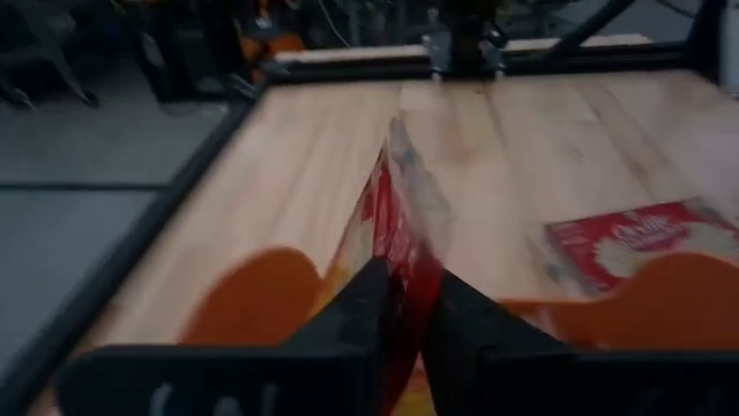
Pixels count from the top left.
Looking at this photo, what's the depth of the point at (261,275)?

~21 centimetres

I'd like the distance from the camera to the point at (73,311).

~32 centimetres

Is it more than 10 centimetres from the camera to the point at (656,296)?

yep

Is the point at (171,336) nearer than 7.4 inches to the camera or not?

nope

